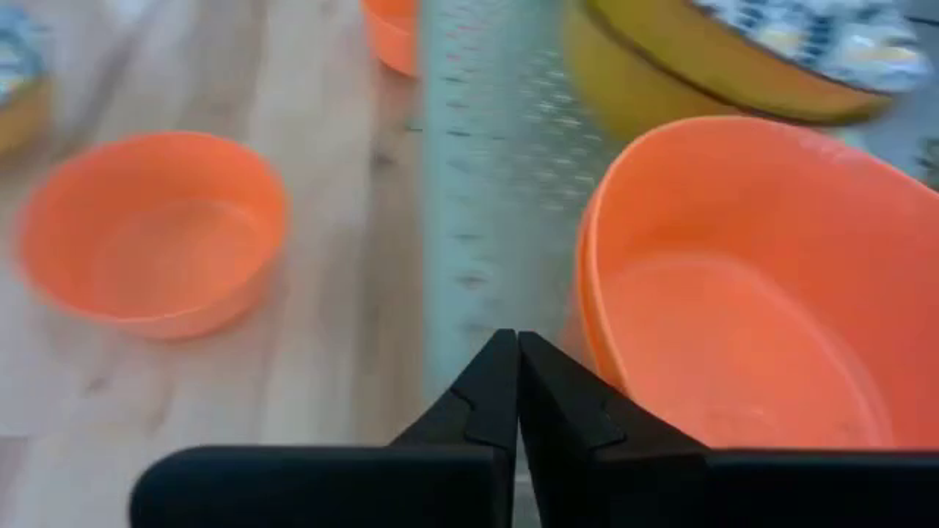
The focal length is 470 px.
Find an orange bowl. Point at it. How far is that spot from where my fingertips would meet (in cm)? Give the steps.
Where the fingertips would meet: at (517, 347), depth: about 10.9 cm
Orange bowl: at (154, 217), depth: about 27.8 cm
Ahead = object depth - fingertip depth = 27.8 - 10.9 = 16.9 cm
Right of the fingertips: about -19.8 cm
Down from the fingertips: about -4.8 cm
Total distance = sqrt(ahead^2 + right^2 + down^2) = sqrt(16.9^2 + (-19.8)^2 + (-4.8)^2) = 26.5 cm
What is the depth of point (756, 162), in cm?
12.6
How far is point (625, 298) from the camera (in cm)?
13.0
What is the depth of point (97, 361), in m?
0.235
